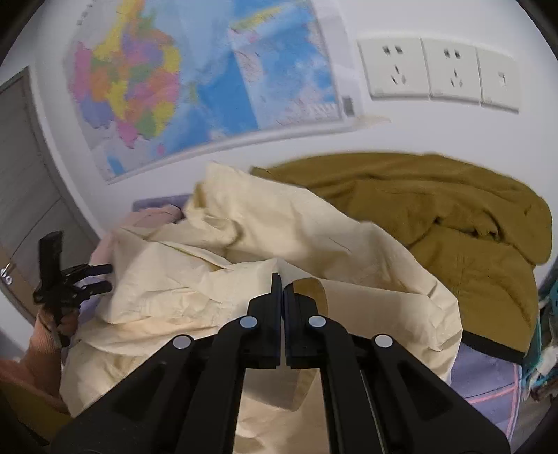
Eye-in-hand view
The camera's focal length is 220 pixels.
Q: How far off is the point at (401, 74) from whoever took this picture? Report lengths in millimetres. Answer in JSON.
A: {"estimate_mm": 190}
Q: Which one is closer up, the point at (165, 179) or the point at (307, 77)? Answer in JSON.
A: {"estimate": "point at (307, 77)"}
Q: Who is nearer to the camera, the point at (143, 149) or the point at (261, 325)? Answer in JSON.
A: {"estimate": "point at (261, 325)"}
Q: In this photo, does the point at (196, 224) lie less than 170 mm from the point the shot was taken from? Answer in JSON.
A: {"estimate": false}
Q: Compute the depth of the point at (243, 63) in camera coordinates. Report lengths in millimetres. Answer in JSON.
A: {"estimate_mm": 258}
